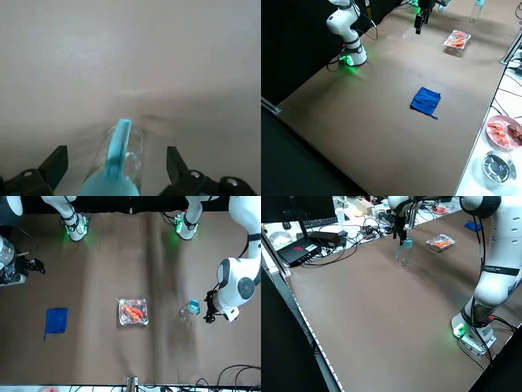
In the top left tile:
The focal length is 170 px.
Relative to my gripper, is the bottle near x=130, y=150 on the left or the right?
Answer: Right
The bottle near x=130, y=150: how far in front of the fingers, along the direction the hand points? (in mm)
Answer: 174 mm
